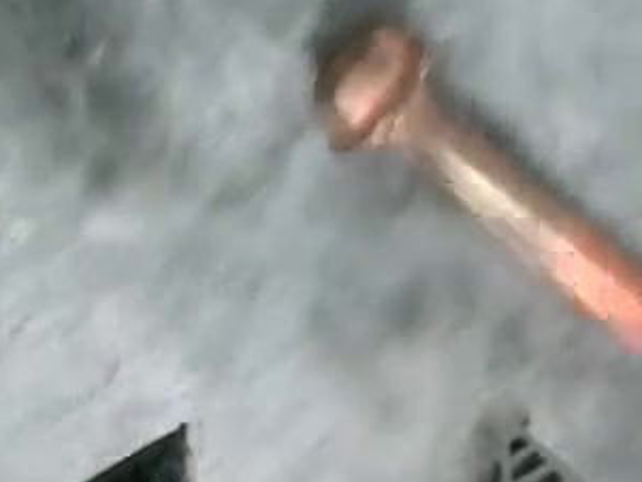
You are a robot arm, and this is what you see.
Depth reading at the bolt at (491, 190)? Answer in cm. Format: JSON
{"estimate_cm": 16}
Report the depth value at point (33, 291). Answer in cm. Format: JSON
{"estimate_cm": 16}
Would you say point (574, 139) lies more than 7 centimetres from where the camera is? Format: JSON
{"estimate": true}
Measure how far point (318, 244) and point (427, 229) are from each other. Answer in cm. Format: JSON
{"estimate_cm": 2}
How much is the distance from point (33, 291) to the bolt at (491, 190)? Answer in cm. Format: JSON
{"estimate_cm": 8}
what depth is point (318, 244) at
Answer in cm. Format: JSON
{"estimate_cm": 16}
